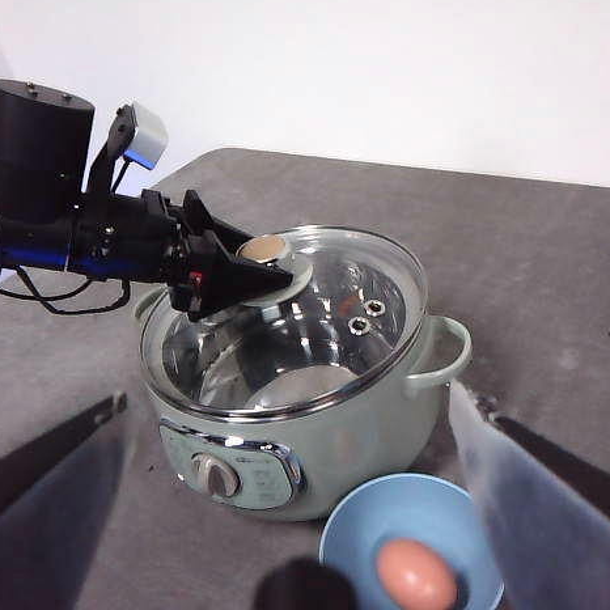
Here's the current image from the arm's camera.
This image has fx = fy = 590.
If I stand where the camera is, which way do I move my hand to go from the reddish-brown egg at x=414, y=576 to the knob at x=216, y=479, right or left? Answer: Left
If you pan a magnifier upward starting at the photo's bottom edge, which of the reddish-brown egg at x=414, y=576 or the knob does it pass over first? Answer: The reddish-brown egg
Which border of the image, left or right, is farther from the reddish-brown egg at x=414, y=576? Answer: Left
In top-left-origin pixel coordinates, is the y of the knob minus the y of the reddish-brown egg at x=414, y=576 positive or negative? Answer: Negative
